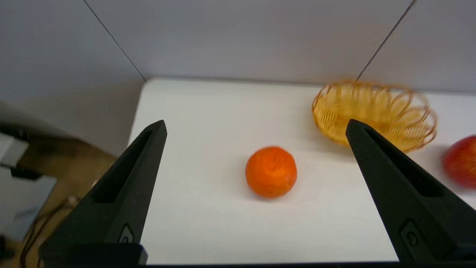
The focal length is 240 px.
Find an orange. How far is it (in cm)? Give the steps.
Location: (272, 171)
Edge pixels: (266, 147), (276, 197)
Apparent span = sqrt((276 - 266)**2 + (197 - 147)**2) = 51 px
Real span ~ 7.1 cm
Distance = focal length * real span / apparent span = 240 * 7.1 / 51 = 33.4 cm
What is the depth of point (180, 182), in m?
0.399
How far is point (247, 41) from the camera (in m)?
0.360
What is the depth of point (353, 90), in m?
0.395
